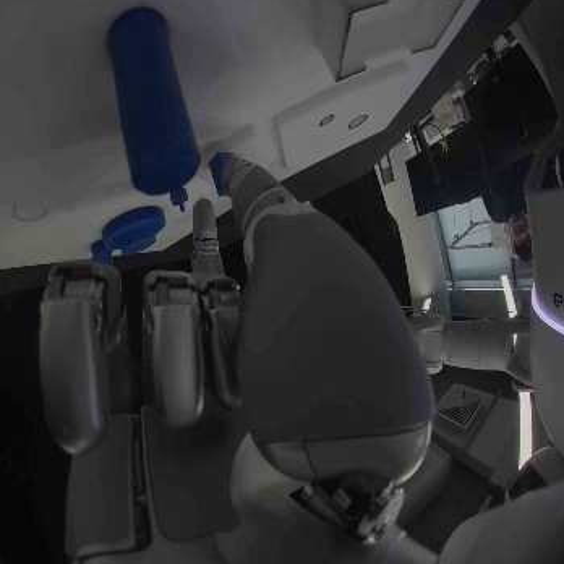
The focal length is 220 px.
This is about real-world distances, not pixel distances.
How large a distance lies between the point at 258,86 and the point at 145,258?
1.085 feet

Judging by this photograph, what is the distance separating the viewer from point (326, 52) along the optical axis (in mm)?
80

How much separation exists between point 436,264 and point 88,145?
3826 millimetres

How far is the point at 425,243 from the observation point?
2899 mm

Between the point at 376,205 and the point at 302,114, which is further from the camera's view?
the point at 376,205

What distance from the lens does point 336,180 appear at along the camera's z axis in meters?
0.51

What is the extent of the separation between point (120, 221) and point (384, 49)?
0.671ft

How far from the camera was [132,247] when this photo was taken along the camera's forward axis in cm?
16.5

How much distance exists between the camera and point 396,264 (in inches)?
66.40

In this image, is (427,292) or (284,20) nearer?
(284,20)

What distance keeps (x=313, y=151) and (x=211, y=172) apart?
12.6cm

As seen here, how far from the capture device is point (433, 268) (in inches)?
117.10

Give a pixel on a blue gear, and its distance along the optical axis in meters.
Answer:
(128, 229), 0.149 meters

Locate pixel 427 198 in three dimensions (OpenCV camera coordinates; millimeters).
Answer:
(987, -416, 1251)

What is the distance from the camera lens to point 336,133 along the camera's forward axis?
0.19 m

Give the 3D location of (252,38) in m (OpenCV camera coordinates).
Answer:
(-0.010, -0.081, 0.067)

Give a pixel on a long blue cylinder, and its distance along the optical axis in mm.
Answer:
[153, 99], 33 mm

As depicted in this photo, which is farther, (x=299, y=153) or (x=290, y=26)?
(x=299, y=153)

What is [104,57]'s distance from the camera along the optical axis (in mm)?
32
